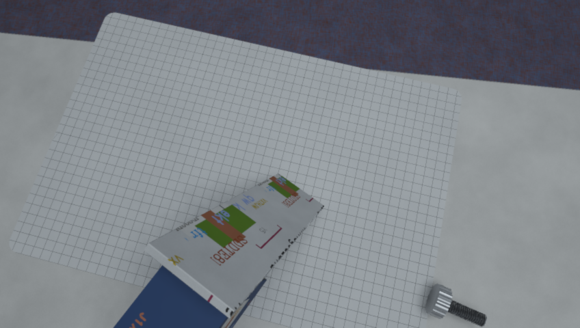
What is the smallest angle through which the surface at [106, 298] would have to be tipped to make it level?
about 0°

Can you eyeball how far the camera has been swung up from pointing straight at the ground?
about 15°

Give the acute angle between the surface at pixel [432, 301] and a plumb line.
about 0°

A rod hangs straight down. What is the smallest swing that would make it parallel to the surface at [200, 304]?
about 90°

